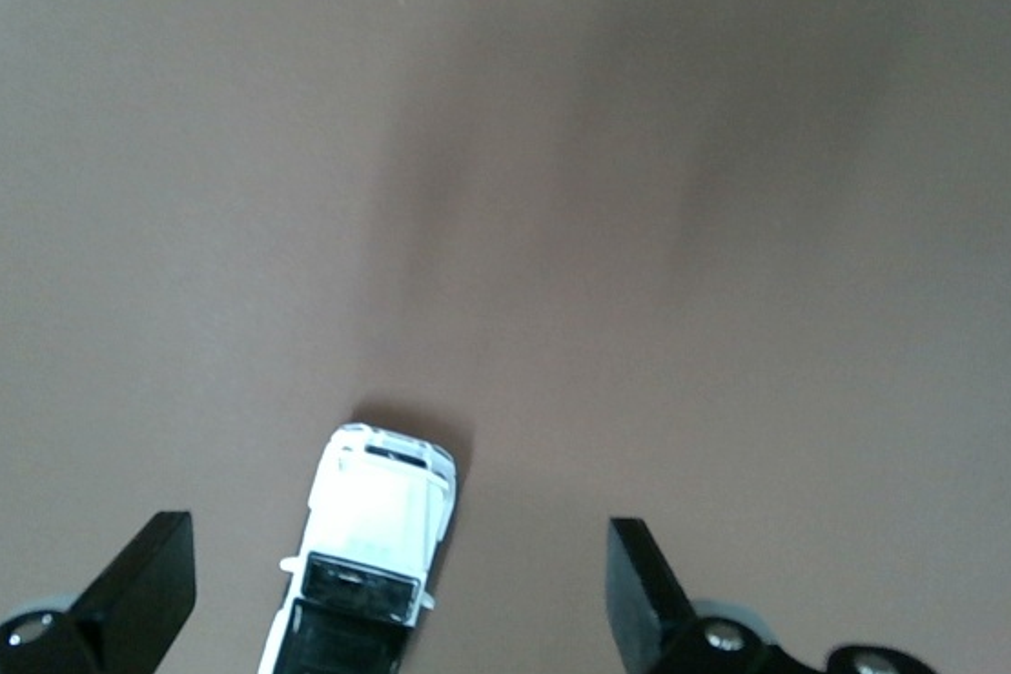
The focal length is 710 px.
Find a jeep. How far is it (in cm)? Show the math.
Location: (359, 565)
Edges: (283, 559), (426, 591)
Apparent size = sqrt((426 - 283)^2 + (591 - 559)^2) = 147 px
Actual size: about 5.3 cm
Distance from the camera = focal length * actual size / apparent size = 710 * 5.3 / 147 = 25.6 cm
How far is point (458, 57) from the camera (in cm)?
25.1
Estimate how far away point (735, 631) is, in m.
0.10
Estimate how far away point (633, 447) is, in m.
0.28
